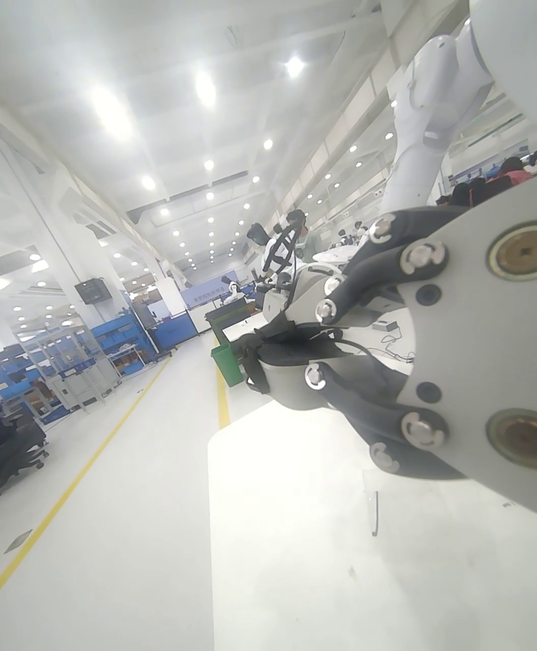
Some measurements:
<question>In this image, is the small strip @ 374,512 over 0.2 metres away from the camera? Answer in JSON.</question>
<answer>{"answer": true}</answer>
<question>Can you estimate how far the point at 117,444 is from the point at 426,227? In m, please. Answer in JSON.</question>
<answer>{"answer_m": 3.26}</answer>
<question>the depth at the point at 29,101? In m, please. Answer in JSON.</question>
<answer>{"answer_m": 3.11}</answer>
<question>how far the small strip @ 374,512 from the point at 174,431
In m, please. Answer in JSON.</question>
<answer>{"answer_m": 2.36}</answer>
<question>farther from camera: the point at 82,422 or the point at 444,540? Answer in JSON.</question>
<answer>{"answer": "point at 82,422"}</answer>
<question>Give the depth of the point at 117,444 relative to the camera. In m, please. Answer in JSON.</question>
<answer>{"answer_m": 2.55}</answer>
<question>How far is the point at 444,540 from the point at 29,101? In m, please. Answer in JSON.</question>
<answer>{"answer_m": 5.69}</answer>
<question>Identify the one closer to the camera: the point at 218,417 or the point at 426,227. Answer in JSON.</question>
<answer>{"answer": "point at 426,227"}</answer>
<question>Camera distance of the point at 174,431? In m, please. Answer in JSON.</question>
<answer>{"answer_m": 2.31}</answer>
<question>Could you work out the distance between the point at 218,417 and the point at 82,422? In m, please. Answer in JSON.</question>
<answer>{"answer_m": 3.23}</answer>
